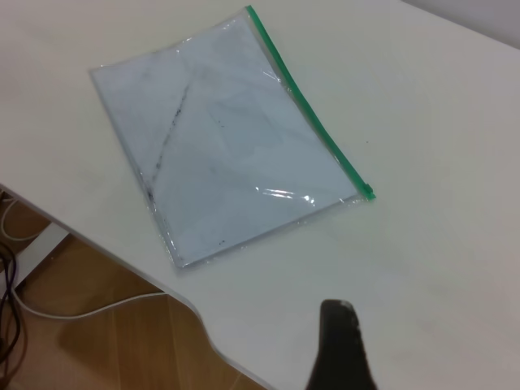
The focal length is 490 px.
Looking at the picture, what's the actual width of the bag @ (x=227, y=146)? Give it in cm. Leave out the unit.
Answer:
23.4
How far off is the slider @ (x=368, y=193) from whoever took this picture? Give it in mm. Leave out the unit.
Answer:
563
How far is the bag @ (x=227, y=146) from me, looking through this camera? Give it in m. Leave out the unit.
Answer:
0.589
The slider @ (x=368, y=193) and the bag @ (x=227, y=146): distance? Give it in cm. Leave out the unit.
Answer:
17.3
